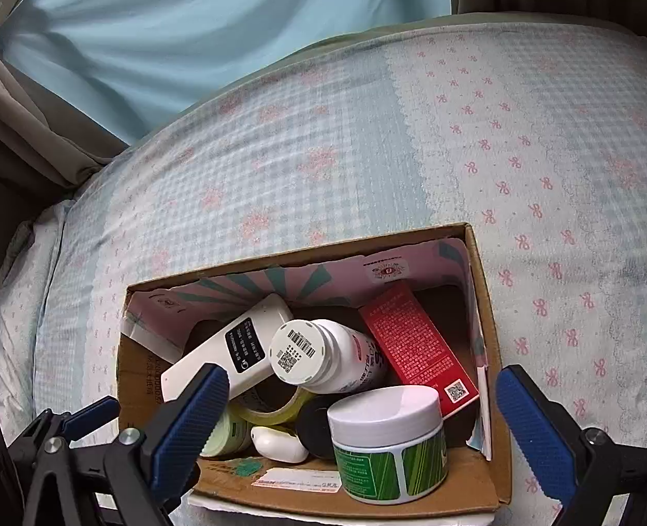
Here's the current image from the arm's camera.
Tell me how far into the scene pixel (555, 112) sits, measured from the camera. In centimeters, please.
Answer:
Close to 27.0 cm.
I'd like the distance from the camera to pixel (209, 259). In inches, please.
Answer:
That's 14.9 in.
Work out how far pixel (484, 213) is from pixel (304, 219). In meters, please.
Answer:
Best guess: 0.187 m.
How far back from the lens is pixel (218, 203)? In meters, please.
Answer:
It's about 0.411 m away.
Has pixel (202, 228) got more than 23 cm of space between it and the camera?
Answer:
Yes
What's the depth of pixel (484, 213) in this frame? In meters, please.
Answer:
I'd say 0.267 m.
